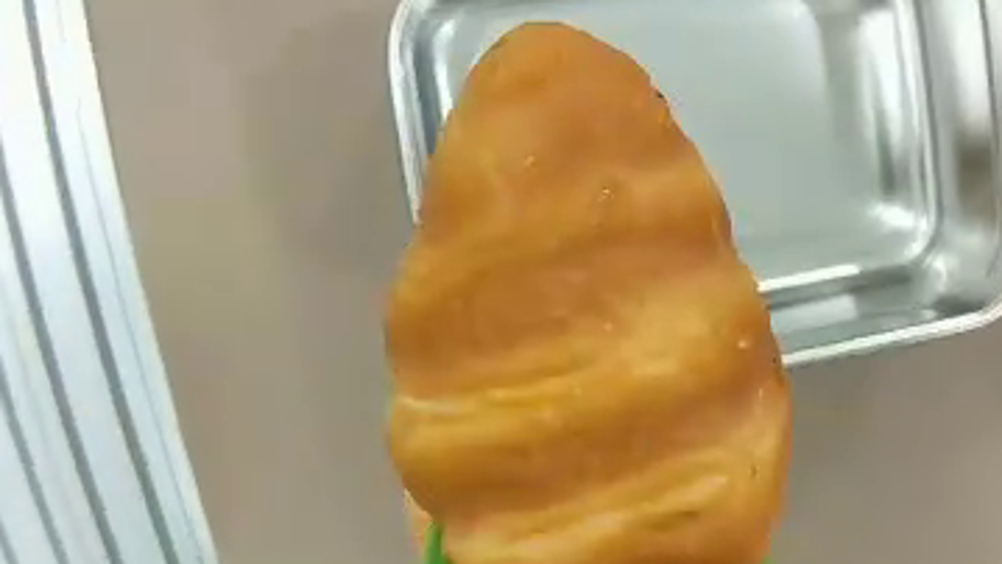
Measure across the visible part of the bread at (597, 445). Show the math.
Physical size: about 4.9 cm
Endpoints: (392, 445), (788, 445)
Size in the image = 788 - 392 = 396 px
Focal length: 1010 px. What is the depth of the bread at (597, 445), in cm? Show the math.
Distance = focal length * physical size / size in the image = 1010 * 4.9 / 396 = 12.5 cm
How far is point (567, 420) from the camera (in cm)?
11.4
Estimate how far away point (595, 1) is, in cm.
30.2
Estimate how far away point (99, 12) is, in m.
0.285
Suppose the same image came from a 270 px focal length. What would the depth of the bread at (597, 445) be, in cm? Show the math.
Distance = focal length * physical size / size in the image = 270 * 4.9 / 396 = 3.3 cm
